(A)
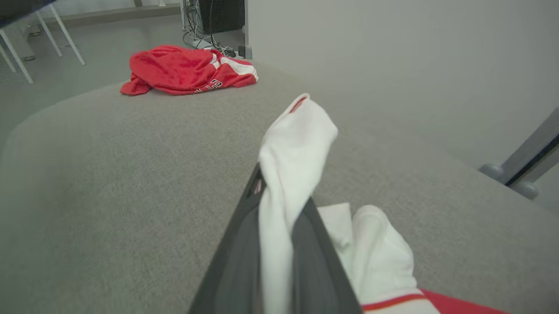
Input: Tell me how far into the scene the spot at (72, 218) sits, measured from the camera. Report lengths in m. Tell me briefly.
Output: About 0.188 metres.
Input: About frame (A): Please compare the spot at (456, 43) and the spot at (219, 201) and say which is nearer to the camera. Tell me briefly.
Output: Should be the spot at (219, 201).
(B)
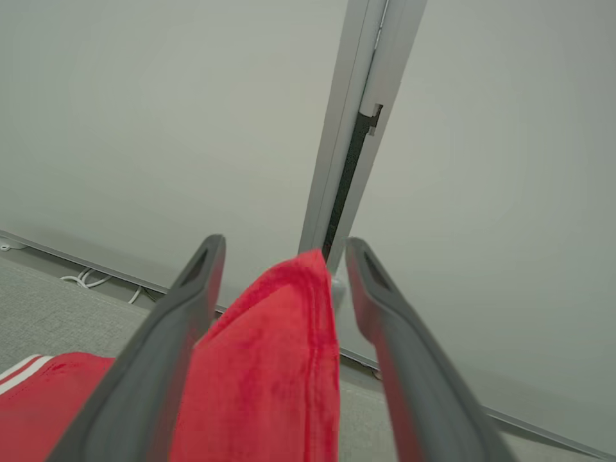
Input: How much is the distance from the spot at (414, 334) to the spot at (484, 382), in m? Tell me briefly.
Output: Estimated: 0.572 metres.
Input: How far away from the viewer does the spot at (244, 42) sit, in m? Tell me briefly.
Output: It's 0.330 metres away.
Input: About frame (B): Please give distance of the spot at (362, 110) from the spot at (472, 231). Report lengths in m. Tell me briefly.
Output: Roughly 0.198 metres in a straight line.
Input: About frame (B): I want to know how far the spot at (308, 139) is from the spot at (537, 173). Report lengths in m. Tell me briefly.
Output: Just about 0.249 metres.
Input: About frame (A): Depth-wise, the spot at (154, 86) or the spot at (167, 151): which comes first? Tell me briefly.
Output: The spot at (167, 151) sits closer.
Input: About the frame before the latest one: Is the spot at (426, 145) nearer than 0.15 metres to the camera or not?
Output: No.
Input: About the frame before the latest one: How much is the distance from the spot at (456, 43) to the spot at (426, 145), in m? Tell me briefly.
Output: Just about 0.301 metres.
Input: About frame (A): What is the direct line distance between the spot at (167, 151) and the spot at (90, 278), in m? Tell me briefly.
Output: The distance is about 0.136 metres.
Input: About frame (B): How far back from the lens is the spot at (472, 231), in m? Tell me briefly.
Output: Maybe 0.389 metres.
